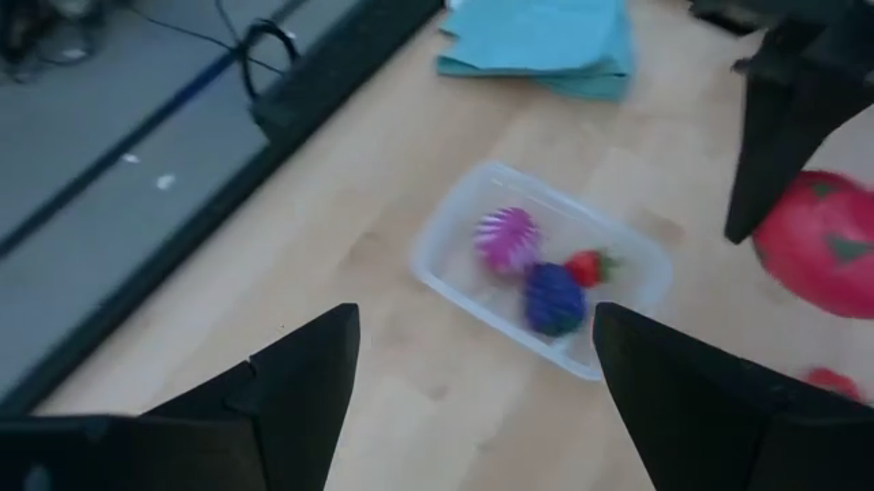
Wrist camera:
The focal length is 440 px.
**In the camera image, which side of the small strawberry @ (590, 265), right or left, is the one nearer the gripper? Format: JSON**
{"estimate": "left"}

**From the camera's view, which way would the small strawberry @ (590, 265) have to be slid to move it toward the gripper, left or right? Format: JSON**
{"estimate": "left"}

